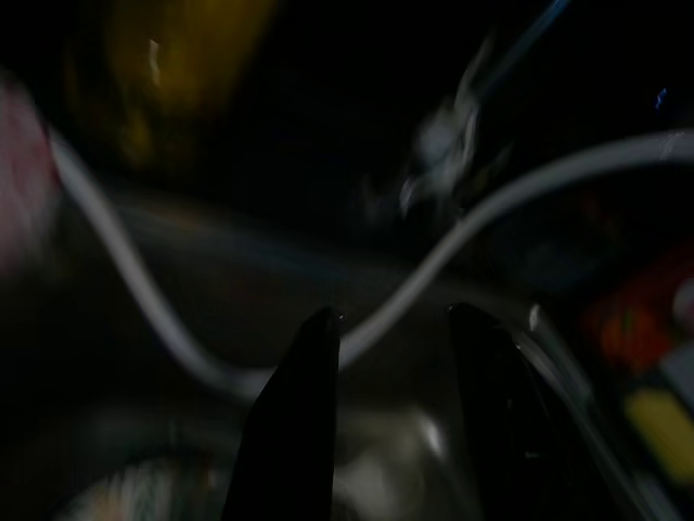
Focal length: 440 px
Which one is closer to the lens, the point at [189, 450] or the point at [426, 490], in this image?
Depth-wise, of the point at [189, 450] and the point at [426, 490], the nearer is the point at [189, 450].
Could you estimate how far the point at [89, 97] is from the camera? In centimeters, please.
The point at [89, 97] appears at a camera distance of 23.4cm.
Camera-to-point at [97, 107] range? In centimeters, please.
The z-distance from the camera to the point at [97, 107] is 23.7cm.
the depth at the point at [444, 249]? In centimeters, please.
Along the camera's viewing axis, the point at [444, 249] is 34.9cm out.
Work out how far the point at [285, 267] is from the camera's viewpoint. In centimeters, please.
Relative to the camera, the point at [285, 267] sits at a depth of 30.8cm.
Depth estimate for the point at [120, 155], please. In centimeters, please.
The point at [120, 155] appears at a camera distance of 24.9cm.
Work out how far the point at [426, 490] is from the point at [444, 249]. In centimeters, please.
The actual distance between the point at [426, 490] and the point at [444, 249] is close to 29.3cm.
